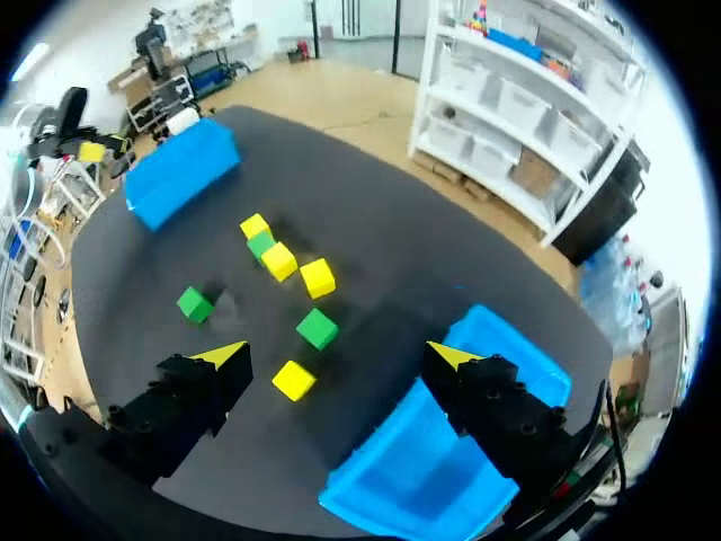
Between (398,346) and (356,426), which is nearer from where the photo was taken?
(356,426)

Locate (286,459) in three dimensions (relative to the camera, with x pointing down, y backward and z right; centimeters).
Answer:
(21.0, -18.4, -6.4)

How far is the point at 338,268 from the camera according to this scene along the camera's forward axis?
290 millimetres

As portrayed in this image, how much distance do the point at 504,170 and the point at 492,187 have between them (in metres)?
0.132

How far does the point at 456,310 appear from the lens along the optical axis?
0.260m

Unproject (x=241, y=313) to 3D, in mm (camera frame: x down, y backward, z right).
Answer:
(62, -264, -126)

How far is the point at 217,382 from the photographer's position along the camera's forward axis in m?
0.068

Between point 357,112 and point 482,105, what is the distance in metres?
1.159

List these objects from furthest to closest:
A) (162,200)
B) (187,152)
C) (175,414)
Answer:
(187,152) > (162,200) > (175,414)

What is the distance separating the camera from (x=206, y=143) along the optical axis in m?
0.438

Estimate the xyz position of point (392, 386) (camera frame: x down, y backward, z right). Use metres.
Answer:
(0.130, -0.224, 0.049)

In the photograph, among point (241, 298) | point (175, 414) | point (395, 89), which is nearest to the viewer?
point (175, 414)

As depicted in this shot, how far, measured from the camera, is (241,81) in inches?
99.21

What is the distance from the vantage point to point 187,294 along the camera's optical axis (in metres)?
0.243

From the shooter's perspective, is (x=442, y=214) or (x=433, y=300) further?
(x=442, y=214)

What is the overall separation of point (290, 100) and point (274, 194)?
2.267 meters

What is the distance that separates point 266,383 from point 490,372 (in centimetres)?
22.7

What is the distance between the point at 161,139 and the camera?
150.3 centimetres

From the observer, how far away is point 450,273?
284mm

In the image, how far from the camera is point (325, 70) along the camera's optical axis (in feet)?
7.972

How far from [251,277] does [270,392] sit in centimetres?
14.3

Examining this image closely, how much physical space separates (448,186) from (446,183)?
0.031m

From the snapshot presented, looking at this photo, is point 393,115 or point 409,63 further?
point 409,63
